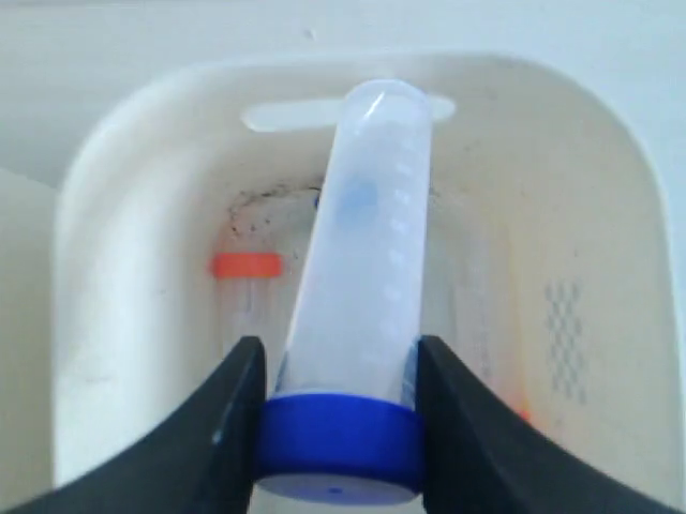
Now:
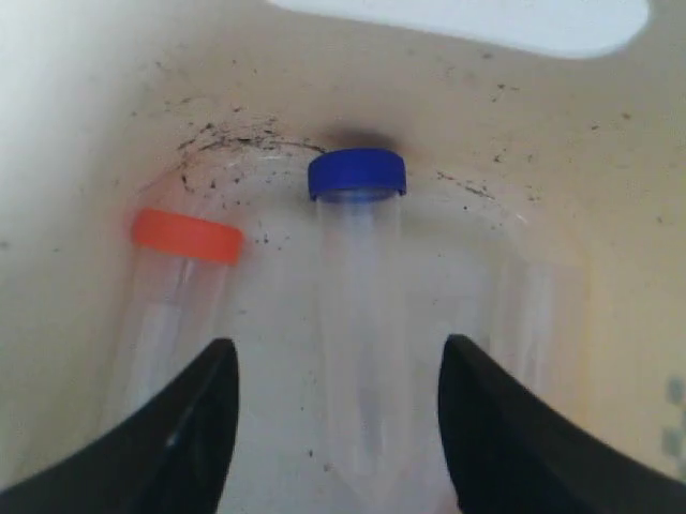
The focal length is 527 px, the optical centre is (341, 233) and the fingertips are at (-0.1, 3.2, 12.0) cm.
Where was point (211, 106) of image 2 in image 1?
[242, 183]
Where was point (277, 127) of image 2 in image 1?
[284, 182]
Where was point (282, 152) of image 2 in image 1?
[293, 196]
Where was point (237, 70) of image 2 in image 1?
[247, 165]
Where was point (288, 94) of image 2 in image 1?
[286, 166]
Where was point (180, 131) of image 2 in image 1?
[225, 202]
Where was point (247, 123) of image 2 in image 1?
[265, 185]
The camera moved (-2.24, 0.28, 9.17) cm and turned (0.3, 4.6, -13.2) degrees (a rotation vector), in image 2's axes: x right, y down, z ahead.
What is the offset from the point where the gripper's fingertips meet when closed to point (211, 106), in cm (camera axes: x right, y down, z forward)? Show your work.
Match in image 1: (242, 183)
Lens distortion: small
Without the rotation = (242, 183) rotated by (-0.3, -4.6, 13.2) degrees = (212, 158)
Disparity in y = 158 − 106 = 52 px
Pixels from centre = 158 − 233 = -75 px
Depth = (focal length × move down − pixels from centre × move ahead) / disparity = (527 × 0.28 − (-75) × 9.17) / 52 = (147.56 − (-687.75)) / 52 = 835.31 / 52 = 16.1 cm
Right of the camera = (x − centre x) × depth / focal length = (211 − 341) × 16.1 / 527 = -4.0 cm
Down from the camera = (y − centre y) × depth / focal length = (106 − 233) × 16.1 / 527 = -3.9 cm
Offset = (right, down, depth) − fingertips = (-4.0, -3.9, 16.1) − (-0.1, 3.2, 12.0) = (-3.9, -7.1, 4.1) cm
Would closing now pinch that exact spot? no
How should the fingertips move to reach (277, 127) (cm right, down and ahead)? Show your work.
Match in image 1: (284, 182)
Lens distortion: small
Without the rotation = (284, 182) rotated by (-0.3, -4.6, 13.2) degrees = (254, 168)
Disparity in y = 168 − 127 = 41 px
Pixels from centre = 168 − 233 = -65 px
Depth = (focal length × move down − pixels from centre × move ahead) / disparity = (527 × 0.28 − (-65) × 9.17) / 41 = (147.56 − (-596.05)) / 41 = 743.61 / 41 = 18.1 cm
Right of the camera = (x − centre x) × depth / focal length = (277 − 341) × 18.1 / 527 = -2.2 cm
Down from the camera = (y − centre y) × depth / focal length = (127 − 233) × 18.1 / 527 = -3.6 cm
Offset = (right, down, depth) − fingertips = (-2.2, -3.6, 18.1) − (-0.1, 3.2, 12.0) = (-2.1, -6.8, 6.1) cm
Would closing now pinch that exact spot? no
